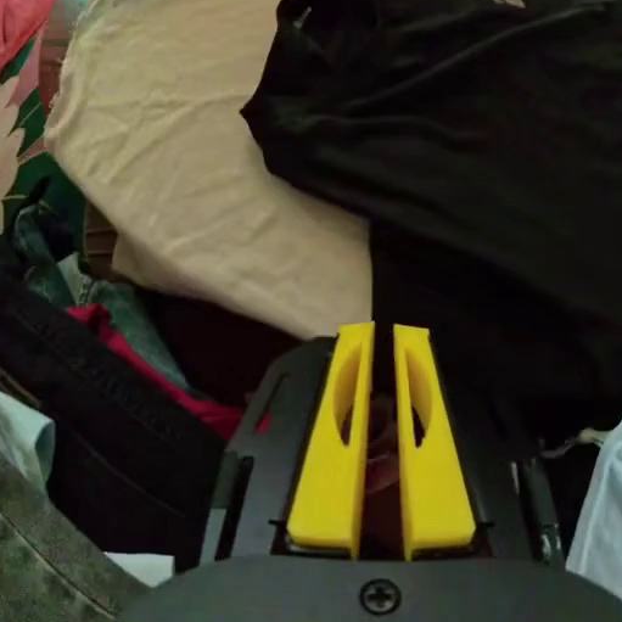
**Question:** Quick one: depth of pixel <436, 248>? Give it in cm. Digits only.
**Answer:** 19.8

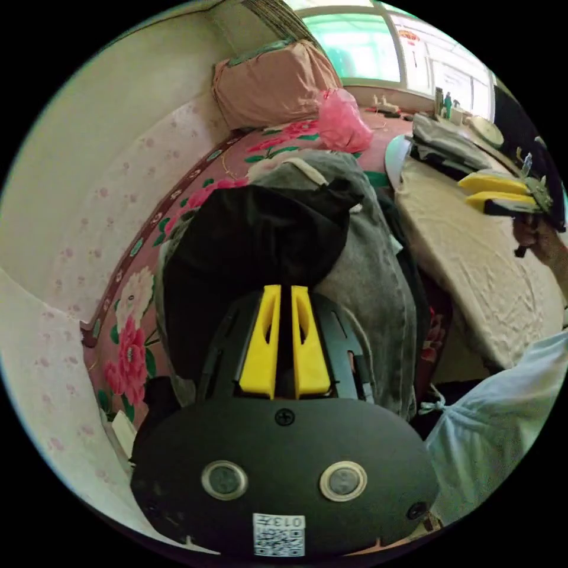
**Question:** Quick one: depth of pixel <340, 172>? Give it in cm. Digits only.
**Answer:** 24.5

